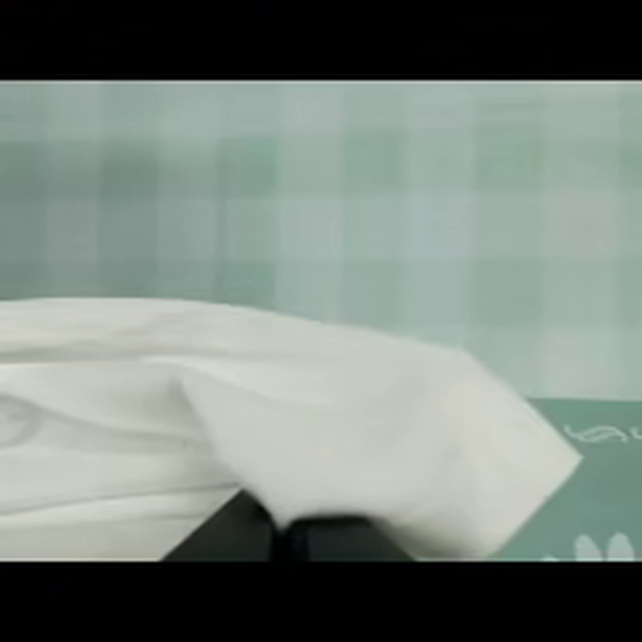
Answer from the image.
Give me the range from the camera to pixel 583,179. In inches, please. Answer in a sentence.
Relative to the camera, pixel 583,179 sits at a depth of 16.0 inches.
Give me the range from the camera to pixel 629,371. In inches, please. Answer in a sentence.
Relative to the camera, pixel 629,371 sits at a depth of 15.6 inches.
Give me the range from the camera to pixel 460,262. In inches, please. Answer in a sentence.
Relative to the camera, pixel 460,262 sits at a depth of 16.4 inches.
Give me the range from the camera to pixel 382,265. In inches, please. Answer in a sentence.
Relative to the camera, pixel 382,265 sits at a depth of 16.7 inches.
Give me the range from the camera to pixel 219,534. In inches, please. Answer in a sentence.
Relative to the camera, pixel 219,534 sits at a depth of 5.7 inches.
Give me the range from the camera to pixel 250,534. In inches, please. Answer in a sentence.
Relative to the camera, pixel 250,534 sits at a depth of 5.7 inches.
